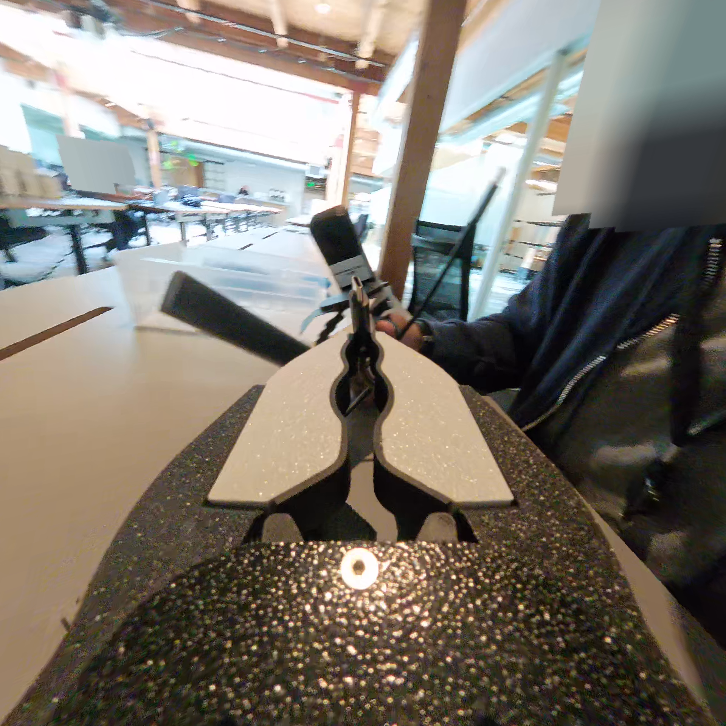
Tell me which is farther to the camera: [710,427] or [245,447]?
[710,427]

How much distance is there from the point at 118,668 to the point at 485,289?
11.373 feet

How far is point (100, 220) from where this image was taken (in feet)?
7.69

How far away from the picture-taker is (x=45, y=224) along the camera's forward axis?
6.135ft

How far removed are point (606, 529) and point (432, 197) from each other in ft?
15.96

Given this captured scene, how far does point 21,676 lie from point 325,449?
18.4 centimetres

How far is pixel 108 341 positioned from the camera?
40.2 centimetres

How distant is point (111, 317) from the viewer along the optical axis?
47.4cm

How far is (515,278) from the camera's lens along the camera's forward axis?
431.9cm

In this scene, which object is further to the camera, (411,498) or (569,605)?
(411,498)

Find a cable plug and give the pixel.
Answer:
(359, 302)

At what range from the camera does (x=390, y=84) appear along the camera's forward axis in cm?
402.7

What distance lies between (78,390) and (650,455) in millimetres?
521

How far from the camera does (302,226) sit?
4341 mm

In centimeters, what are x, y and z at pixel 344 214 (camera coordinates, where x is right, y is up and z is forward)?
(-1.7, 14.1, 28.9)

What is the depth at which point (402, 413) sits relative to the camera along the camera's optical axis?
0.275 ft

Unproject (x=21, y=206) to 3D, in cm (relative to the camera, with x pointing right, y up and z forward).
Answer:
(-184.1, 84.6, 164.3)

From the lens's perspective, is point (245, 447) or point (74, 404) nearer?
point (245, 447)
